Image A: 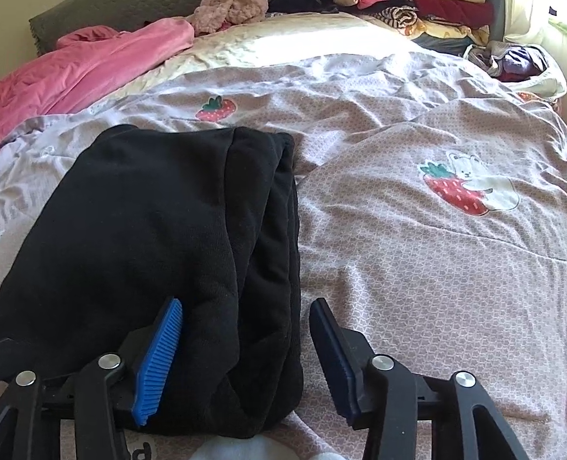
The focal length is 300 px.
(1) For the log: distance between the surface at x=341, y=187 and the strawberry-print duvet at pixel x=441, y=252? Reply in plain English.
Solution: Roughly 3.7 inches in a straight line.
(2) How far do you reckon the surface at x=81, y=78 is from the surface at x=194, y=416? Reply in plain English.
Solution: It's about 37.1 inches.
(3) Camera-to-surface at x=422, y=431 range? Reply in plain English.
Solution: 4.0 inches from the camera.
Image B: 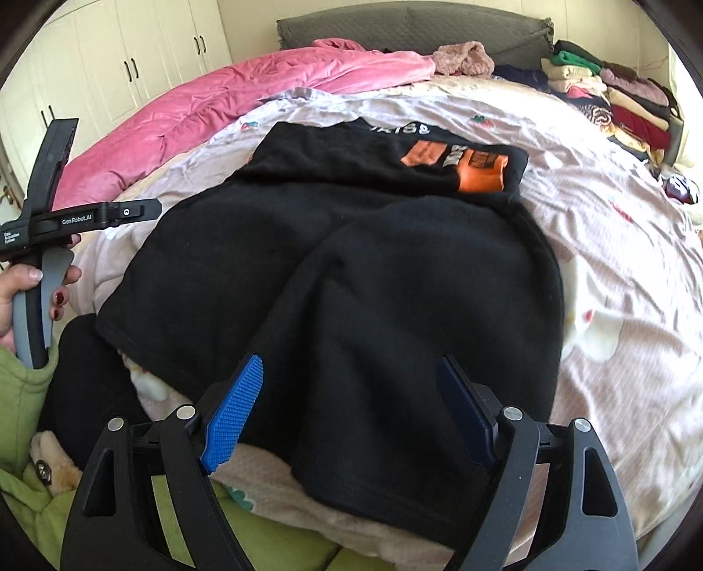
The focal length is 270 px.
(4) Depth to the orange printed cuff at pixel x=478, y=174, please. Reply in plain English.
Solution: 9.5 inches from the camera.
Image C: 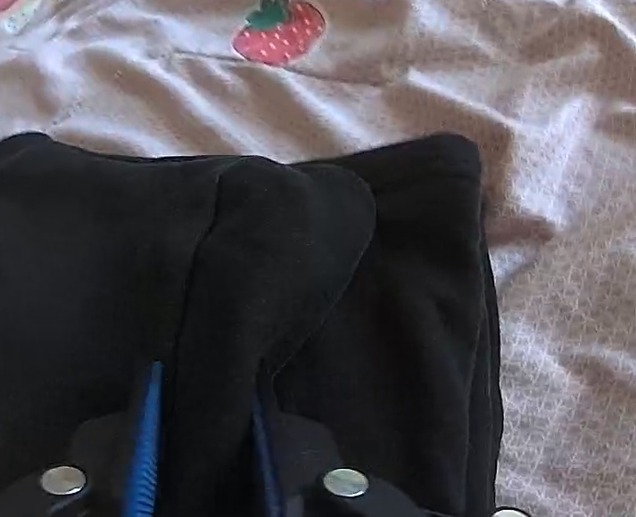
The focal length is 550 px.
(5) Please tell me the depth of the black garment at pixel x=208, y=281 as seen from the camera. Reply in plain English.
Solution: Maybe 5.1 inches.
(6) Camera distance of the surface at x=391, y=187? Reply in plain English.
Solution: 6.2 inches.
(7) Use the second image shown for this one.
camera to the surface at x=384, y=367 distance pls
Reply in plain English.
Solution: 5.7 inches from the camera.
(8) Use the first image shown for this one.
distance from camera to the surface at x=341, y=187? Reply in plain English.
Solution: I'd say 9.1 inches.
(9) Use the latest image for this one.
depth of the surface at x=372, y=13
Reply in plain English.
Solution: 10.3 inches.
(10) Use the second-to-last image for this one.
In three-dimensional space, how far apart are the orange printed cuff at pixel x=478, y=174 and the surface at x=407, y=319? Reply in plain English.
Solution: Looks like 7.5 inches.
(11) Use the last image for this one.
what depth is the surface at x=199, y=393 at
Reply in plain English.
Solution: Roughly 4.4 inches from the viewpoint.
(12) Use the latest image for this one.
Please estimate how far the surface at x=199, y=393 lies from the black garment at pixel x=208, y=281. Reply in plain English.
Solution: The distance is about 1.2 inches.
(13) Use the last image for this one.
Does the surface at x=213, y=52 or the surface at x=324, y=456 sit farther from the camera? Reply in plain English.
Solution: The surface at x=213, y=52 is further away.
